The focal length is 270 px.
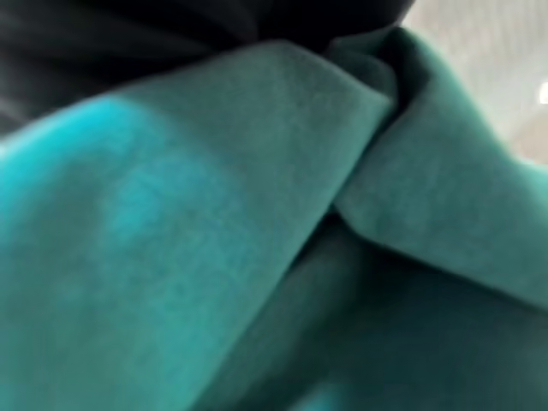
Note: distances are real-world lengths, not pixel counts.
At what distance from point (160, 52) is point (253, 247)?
5.3cm

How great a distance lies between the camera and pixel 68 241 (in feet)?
0.190

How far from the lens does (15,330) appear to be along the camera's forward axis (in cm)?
5.1

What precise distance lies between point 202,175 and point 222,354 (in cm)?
4.4

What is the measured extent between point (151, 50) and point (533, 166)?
10.2 centimetres

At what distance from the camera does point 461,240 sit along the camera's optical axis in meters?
0.078

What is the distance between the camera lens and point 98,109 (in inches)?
2.50

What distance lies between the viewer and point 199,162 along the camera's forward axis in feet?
0.220

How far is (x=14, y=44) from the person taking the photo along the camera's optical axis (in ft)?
0.165

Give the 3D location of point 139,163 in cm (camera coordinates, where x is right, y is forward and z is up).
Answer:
(-3.0, 6.5, 1.3)

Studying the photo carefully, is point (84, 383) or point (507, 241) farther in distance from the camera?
point (507, 241)

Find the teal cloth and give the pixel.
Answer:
[256, 256]

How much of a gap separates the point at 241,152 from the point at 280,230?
0.075 feet

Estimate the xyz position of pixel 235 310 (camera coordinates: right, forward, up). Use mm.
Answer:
(-6, 65, -22)

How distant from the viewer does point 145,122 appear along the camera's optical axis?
0.066m

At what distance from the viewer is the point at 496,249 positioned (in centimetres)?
7.8
